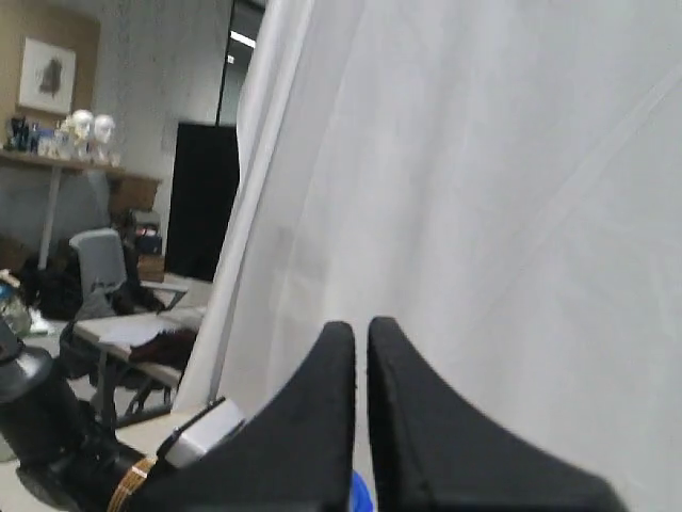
[INFO] the surface at <643, 80> depth from viewpoint: 55.5 centimetres.
[INFO] distance from camera to the surface at <637, 32>: 55.6 centimetres.
[INFO] the surface at <617, 83> range from camera: 56.9 centimetres.
[INFO] front-most of the surface at <589, 59>, the surface at <308, 147>: The surface at <589, 59>.
[INFO] the surface at <27, 65> depth estimate: 359.5 centimetres.
[INFO] depth reading for the surface at <586, 157>: 59.0 centimetres.
